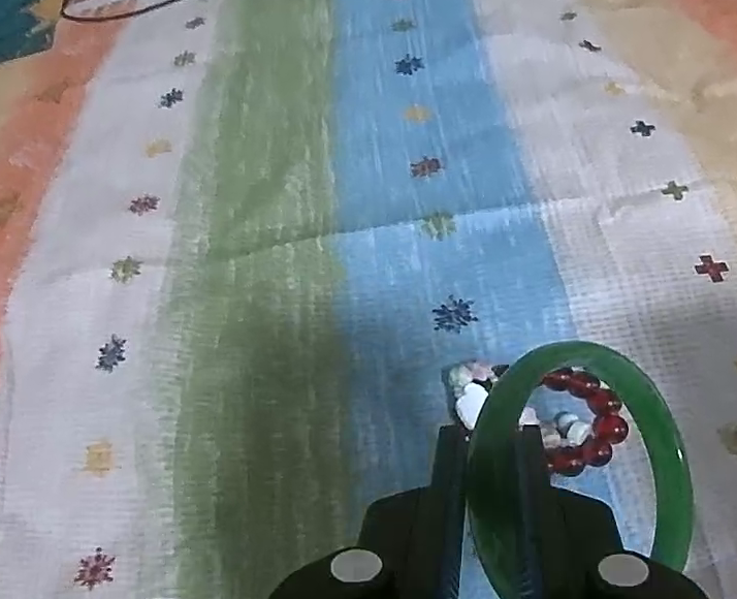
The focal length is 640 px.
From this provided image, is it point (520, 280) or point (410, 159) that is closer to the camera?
point (520, 280)

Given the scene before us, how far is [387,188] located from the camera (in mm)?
378

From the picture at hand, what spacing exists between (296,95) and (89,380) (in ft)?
0.816

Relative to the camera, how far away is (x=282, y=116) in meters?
0.434

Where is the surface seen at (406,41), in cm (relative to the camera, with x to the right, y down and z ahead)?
(2.4, -20.3, 47.4)

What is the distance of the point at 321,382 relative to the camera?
0.303 meters

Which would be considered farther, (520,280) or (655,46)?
(655,46)

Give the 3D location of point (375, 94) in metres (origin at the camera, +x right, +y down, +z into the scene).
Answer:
(0.002, -0.145, 0.436)

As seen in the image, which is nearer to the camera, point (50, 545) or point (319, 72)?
point (50, 545)

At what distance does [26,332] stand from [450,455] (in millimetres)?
324

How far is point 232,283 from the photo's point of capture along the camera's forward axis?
347 mm

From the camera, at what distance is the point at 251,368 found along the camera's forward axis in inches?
12.30

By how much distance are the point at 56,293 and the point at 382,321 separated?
0.205m

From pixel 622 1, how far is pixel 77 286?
493mm

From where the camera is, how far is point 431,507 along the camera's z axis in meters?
0.094

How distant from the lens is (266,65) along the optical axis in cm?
47.6

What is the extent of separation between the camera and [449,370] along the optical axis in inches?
11.77
